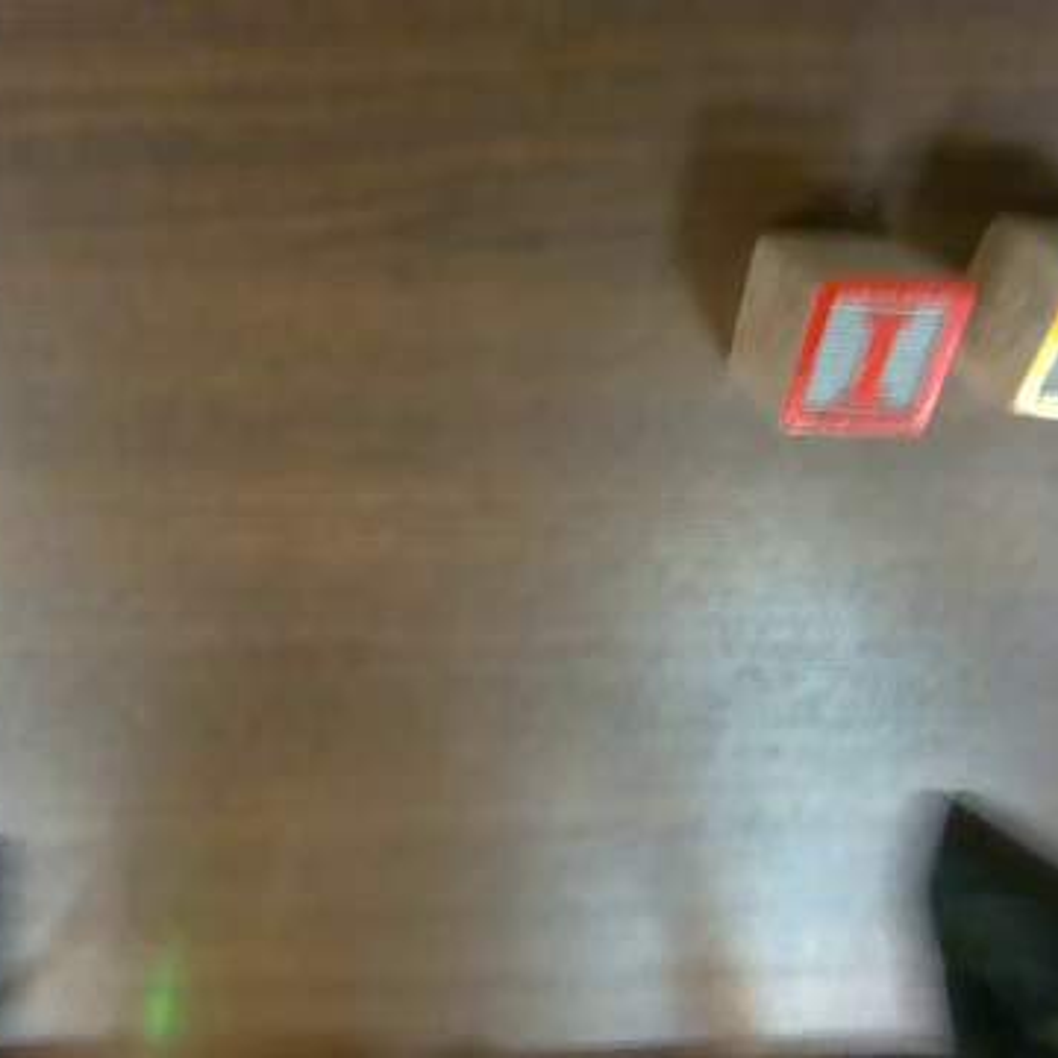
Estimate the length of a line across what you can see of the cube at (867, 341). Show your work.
Real size ≈ 4.0 cm
Edge pixels: (742, 312), (948, 361)
Size in pixels = √((948 − 742)² + (361 − 312)²) = 212 px
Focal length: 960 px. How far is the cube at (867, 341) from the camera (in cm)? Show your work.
Distance from the camera = focal length × real size / size in pixels = 960 × 4.0 / 212 = 18.1 cm
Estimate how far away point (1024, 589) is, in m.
0.249
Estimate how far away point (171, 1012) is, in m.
0.326
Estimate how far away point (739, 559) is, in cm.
23.8
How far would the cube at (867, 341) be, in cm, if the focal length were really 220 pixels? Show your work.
Distance from the camera = focal length × real size / size in pixels = 220 × 4.0 / 212 = 4.2 cm
